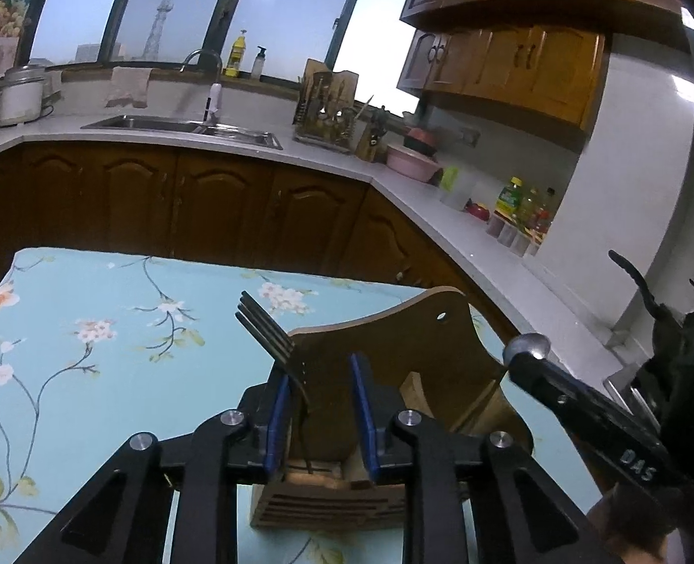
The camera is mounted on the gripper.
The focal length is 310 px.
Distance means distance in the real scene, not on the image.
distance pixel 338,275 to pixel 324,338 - 118 centimeters
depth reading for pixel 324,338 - 14 centimeters
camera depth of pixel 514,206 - 105 centimeters
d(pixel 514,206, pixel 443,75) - 68 centimeters
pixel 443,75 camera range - 113 centimeters
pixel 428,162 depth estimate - 139 centimeters
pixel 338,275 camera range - 133 centimeters
